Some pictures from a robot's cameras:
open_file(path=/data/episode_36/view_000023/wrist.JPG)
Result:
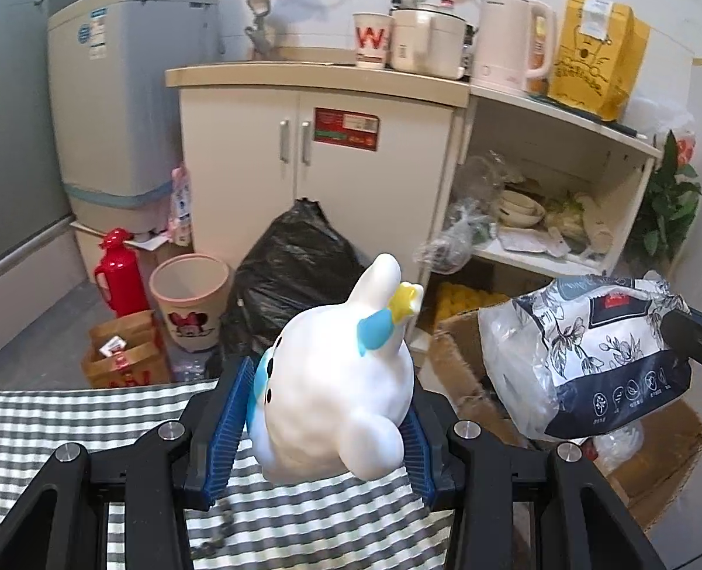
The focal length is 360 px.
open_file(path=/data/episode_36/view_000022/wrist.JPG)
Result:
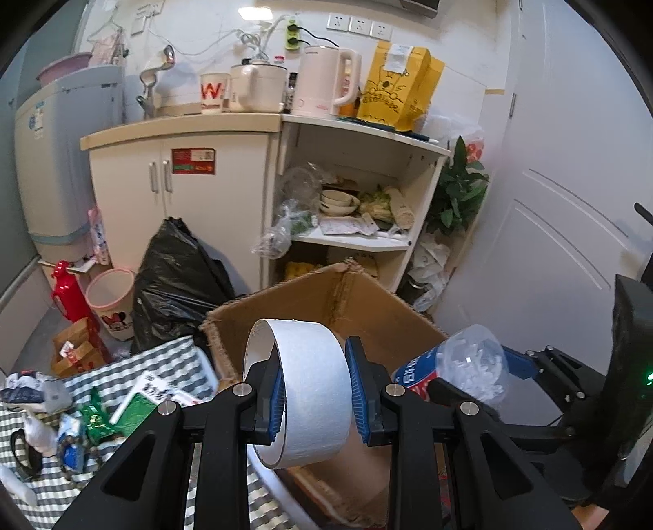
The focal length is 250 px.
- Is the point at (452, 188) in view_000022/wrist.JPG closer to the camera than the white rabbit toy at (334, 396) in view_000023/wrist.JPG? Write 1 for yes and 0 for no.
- 0
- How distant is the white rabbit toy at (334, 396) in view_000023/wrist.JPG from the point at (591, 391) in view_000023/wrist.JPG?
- 11.4 centimetres
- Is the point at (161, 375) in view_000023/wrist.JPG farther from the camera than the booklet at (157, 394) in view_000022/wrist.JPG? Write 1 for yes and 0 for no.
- 1
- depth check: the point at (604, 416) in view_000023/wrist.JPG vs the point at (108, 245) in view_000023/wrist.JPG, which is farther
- the point at (108, 245) in view_000023/wrist.JPG
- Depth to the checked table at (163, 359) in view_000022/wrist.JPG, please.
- 29.6 centimetres
